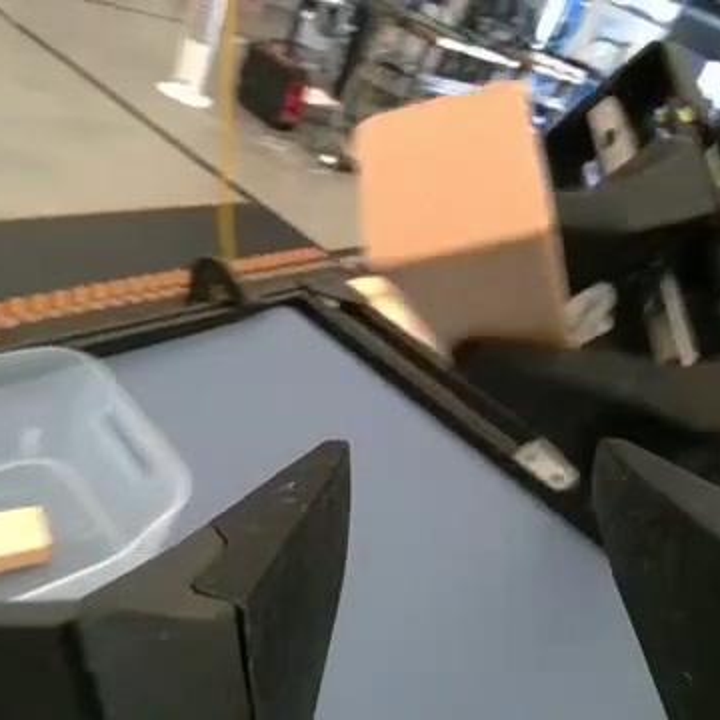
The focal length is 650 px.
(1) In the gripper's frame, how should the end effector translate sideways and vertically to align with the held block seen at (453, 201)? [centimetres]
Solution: The gripper should go 0.3 cm to the left and 4.5 cm up.
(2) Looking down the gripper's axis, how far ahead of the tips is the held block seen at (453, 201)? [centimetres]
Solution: 1.0 cm more.
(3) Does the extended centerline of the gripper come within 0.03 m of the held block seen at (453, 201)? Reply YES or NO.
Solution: NO.
